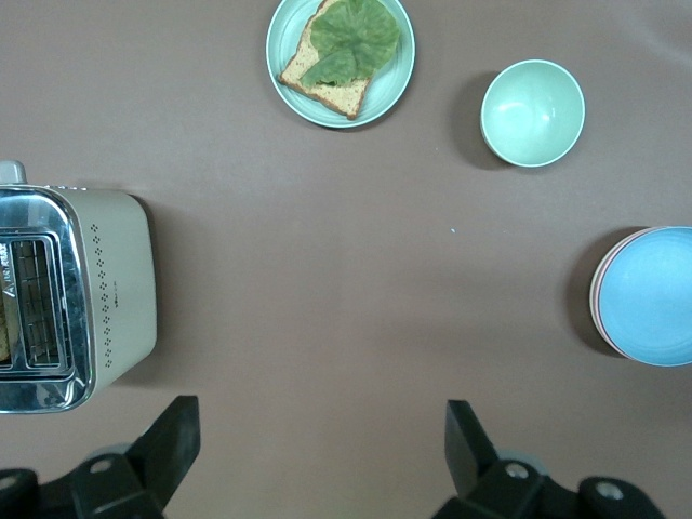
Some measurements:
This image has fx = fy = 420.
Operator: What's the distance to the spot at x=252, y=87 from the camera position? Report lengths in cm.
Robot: 58.1 cm
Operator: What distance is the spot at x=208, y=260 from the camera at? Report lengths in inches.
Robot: 24.1 in
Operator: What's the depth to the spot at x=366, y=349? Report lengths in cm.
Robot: 63.2 cm
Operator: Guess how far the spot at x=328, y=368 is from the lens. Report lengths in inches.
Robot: 25.0 in
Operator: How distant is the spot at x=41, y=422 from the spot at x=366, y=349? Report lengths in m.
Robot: 0.516 m
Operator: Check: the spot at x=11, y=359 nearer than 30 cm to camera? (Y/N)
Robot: N
